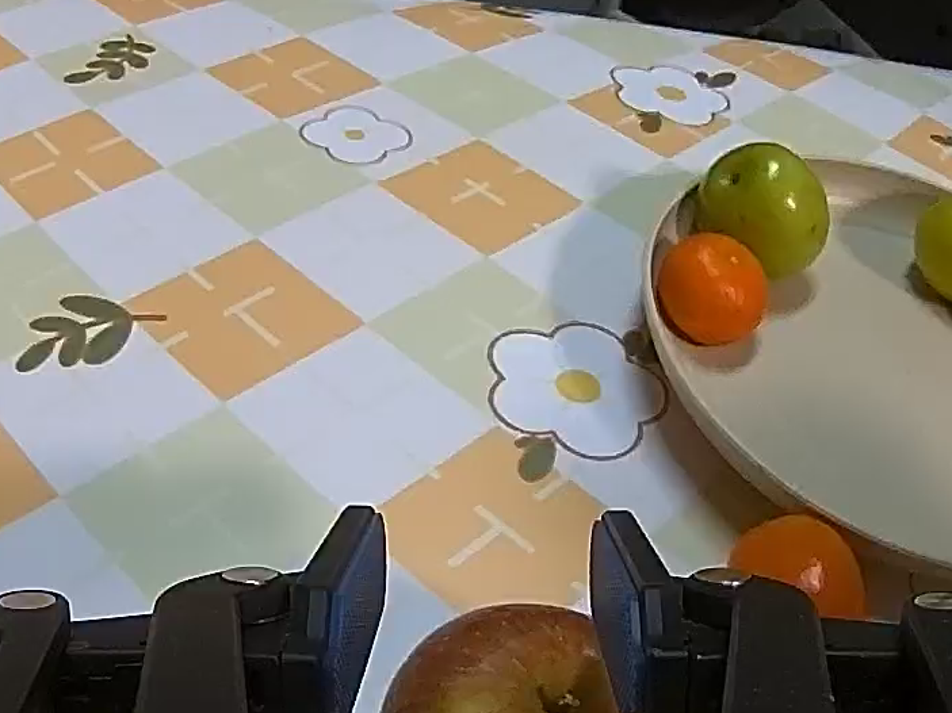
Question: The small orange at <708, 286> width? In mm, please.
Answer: 36mm.

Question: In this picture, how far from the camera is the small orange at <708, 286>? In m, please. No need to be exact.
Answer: 0.31m.

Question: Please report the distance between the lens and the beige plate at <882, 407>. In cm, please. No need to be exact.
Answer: 31cm.

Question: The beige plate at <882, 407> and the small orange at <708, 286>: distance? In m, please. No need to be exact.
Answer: 0.07m.

